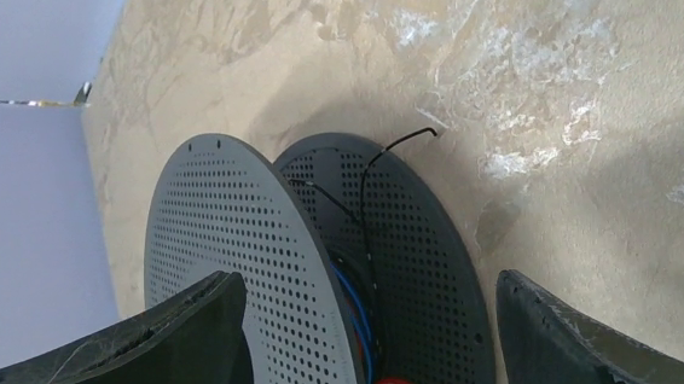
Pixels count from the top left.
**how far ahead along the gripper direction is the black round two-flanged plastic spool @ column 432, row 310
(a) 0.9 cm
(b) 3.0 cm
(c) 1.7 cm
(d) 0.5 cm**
b

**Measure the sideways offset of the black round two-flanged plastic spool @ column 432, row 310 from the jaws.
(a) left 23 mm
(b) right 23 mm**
b

